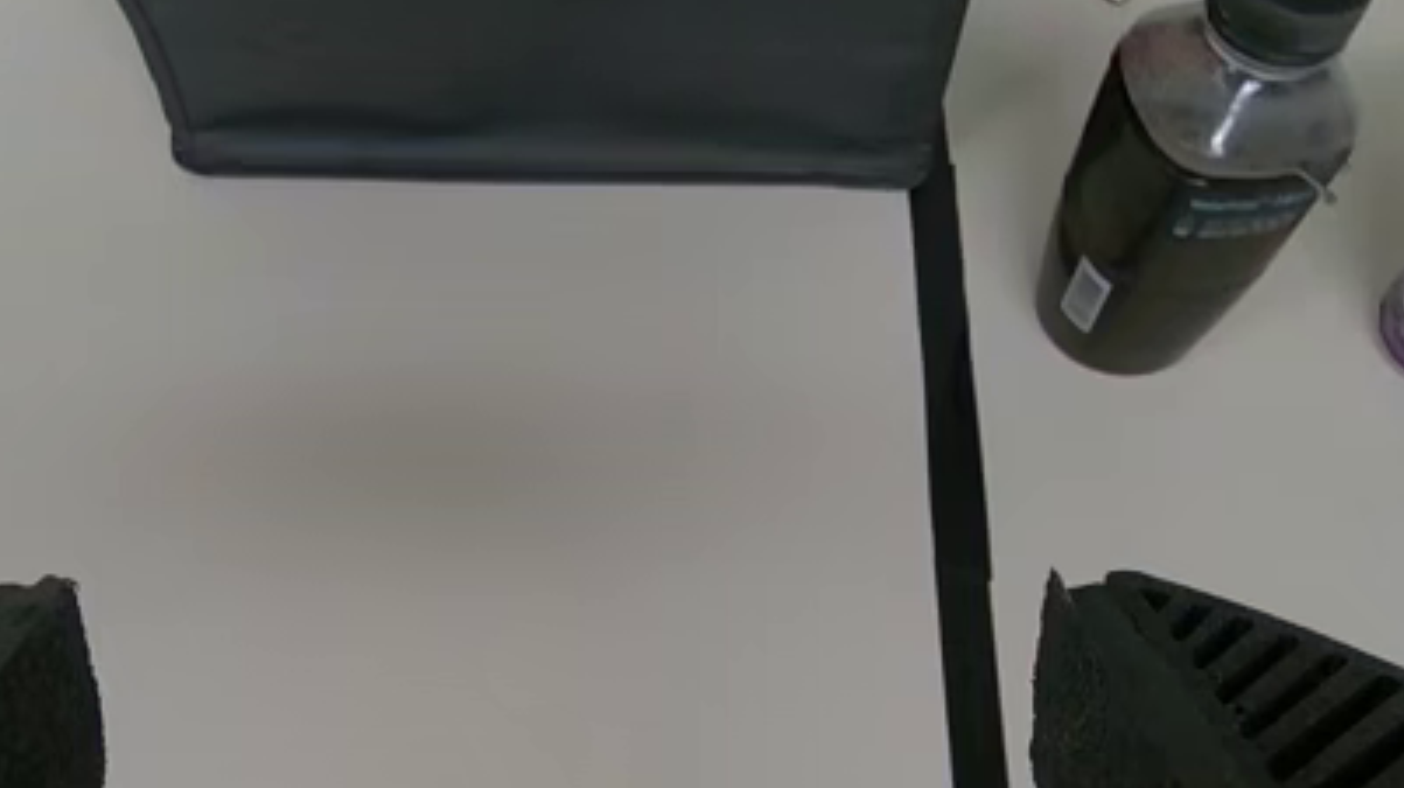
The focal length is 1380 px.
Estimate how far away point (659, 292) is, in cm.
52.1
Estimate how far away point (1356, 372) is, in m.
0.512
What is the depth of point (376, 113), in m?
0.518
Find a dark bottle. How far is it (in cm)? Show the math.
Position in the image: (1216, 134)
Opposite edges: (1108, 70), (1301, 215)
Span in the image = sqrt((1301 - 1108)**2 + (215 - 70)**2) = 241 px
True span ~ 7.3 cm
Distance from the camera = focal length * true span / span in the image = 1380 * 7.3 / 241 = 41.8 cm
